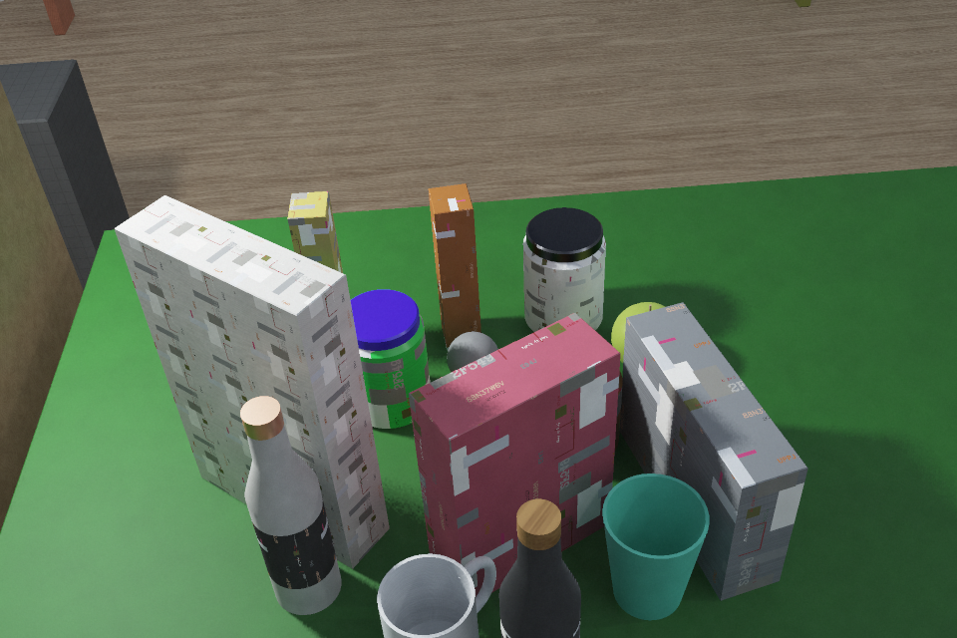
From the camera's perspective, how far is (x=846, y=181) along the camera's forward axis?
4.457 ft

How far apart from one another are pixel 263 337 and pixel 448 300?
348 mm

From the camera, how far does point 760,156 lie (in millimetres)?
2699

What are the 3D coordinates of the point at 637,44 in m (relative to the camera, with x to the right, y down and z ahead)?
(0.491, -0.848, 3.188)

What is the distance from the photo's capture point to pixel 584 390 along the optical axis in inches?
32.33

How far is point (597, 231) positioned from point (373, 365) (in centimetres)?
28.2

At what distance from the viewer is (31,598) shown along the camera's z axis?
936 mm

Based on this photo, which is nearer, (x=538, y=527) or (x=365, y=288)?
(x=538, y=527)

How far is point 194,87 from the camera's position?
3118 millimetres

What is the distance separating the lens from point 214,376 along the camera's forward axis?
876 mm

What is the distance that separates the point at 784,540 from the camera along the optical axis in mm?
869

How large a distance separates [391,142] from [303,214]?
1.850 meters

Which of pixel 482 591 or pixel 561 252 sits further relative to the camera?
pixel 561 252

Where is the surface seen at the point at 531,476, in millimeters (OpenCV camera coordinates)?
(44, 129, 848)

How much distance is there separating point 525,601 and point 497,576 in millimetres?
184

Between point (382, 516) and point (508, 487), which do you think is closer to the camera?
point (508, 487)

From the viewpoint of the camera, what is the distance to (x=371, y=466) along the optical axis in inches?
35.55
